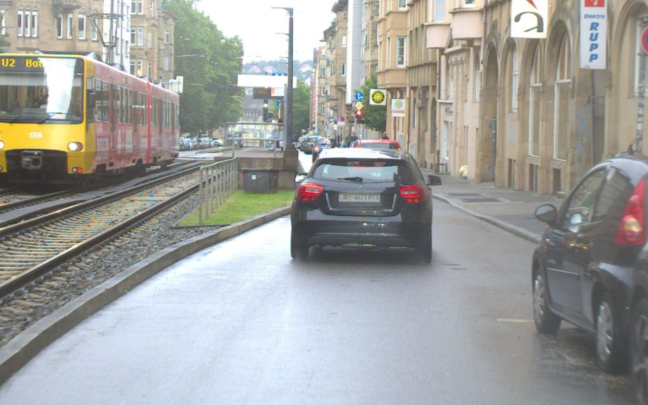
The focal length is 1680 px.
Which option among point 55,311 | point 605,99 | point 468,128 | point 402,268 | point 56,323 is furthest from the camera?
point 468,128

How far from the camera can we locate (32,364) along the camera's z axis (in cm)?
1084

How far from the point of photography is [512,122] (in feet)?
183

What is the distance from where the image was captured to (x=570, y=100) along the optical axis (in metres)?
42.3

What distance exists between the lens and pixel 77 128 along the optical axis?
4246cm

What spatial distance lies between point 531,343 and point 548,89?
34307 mm

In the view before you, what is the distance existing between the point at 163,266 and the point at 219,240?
15.7 feet

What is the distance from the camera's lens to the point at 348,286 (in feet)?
57.7

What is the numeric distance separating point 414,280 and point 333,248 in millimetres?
2156

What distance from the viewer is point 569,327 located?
44.6 feet

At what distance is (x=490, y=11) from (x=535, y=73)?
11.1m

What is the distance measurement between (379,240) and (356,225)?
1.07ft

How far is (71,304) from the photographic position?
1523 cm

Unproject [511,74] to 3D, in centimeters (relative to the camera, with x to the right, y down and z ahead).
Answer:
(621, -418, 5565)

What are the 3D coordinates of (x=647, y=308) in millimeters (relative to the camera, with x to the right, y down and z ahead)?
(1797, 587, 9377)

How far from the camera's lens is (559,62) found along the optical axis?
1674 inches

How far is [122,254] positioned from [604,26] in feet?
50.2

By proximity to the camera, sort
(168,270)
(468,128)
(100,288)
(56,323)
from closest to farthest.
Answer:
1. (56,323)
2. (100,288)
3. (168,270)
4. (468,128)

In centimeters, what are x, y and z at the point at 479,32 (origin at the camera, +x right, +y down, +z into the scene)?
(536, -581, 5796)

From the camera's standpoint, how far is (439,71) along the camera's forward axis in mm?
78459

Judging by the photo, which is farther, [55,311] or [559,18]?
[559,18]

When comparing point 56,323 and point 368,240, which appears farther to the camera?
point 368,240

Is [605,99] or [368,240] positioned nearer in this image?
[368,240]
